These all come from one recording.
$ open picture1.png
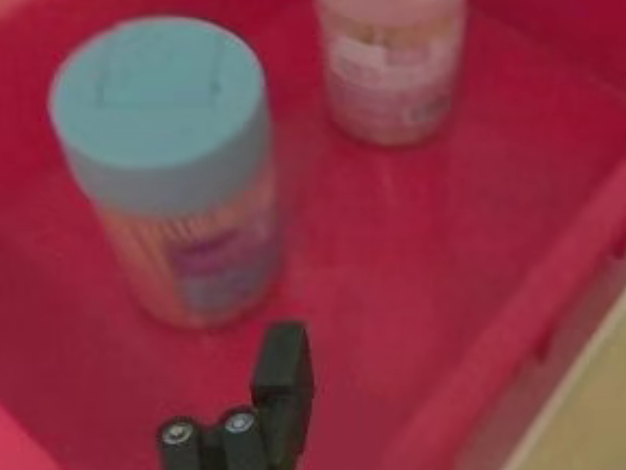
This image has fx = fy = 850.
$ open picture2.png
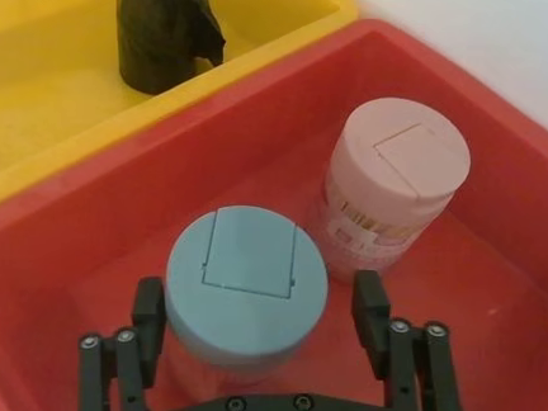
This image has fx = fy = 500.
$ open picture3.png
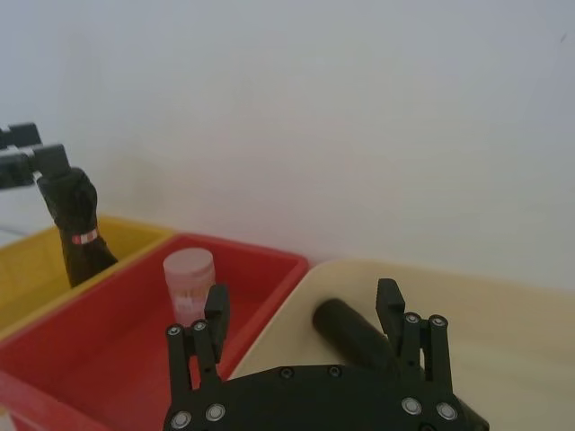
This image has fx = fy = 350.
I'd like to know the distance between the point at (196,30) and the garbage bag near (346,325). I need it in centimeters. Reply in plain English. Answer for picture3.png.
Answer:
Just about 32.2 cm.
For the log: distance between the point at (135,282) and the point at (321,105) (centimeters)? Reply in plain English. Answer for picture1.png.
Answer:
Around 9.6 cm, point to point.
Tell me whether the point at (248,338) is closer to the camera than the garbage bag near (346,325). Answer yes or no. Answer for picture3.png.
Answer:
yes
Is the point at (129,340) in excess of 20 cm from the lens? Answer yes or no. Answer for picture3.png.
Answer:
yes
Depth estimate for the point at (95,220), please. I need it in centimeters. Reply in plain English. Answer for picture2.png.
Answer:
Approximately 19.3 cm.
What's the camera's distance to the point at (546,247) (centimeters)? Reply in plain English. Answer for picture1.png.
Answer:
It's 27.2 cm away.
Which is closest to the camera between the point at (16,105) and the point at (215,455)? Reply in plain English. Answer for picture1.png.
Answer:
Pretty sure it's the point at (215,455).
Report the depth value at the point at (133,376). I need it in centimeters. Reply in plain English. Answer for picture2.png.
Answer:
Estimated at 13.9 cm.
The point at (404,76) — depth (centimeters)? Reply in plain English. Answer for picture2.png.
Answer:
It's 25.0 cm away.
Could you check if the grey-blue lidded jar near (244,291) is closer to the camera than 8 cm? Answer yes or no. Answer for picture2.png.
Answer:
no
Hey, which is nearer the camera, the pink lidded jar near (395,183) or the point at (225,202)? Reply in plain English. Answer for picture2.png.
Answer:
I'd say the pink lidded jar near (395,183).
